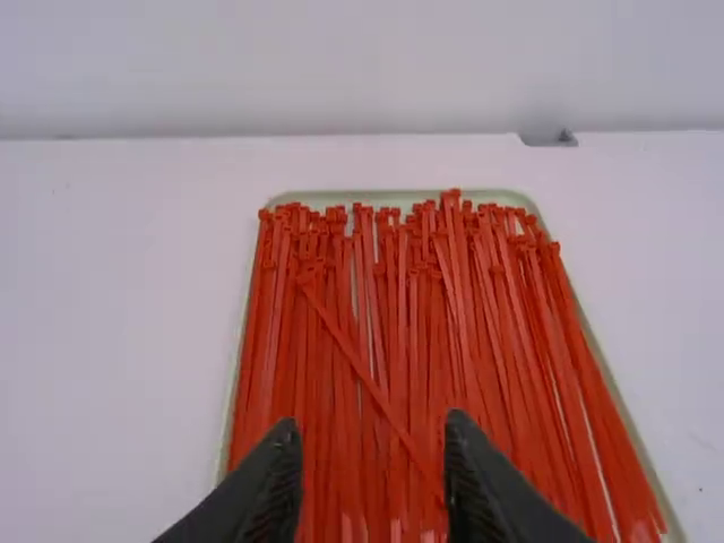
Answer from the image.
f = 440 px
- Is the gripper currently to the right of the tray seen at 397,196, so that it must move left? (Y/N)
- N
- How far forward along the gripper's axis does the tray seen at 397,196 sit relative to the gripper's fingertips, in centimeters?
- 36.0 centimetres.
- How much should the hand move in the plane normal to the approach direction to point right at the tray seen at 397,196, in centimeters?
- Right: 2.5 centimetres and down: 5.0 centimetres.
